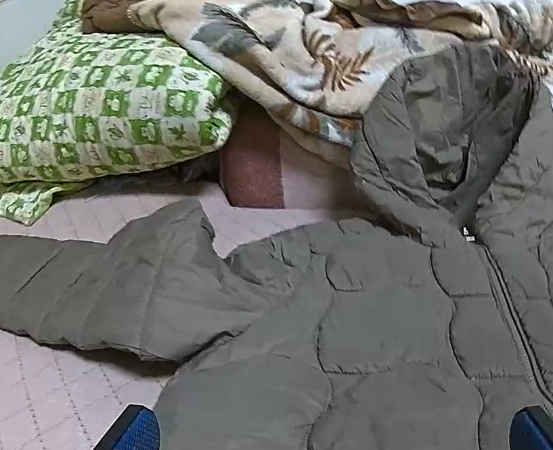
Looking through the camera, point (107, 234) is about 52.3 centimeters away.
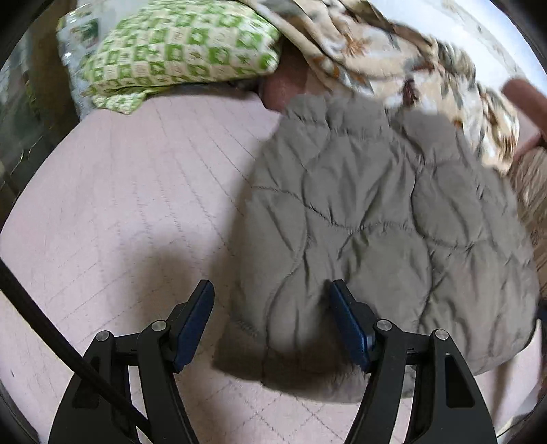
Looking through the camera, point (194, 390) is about 12.5 centimeters away.
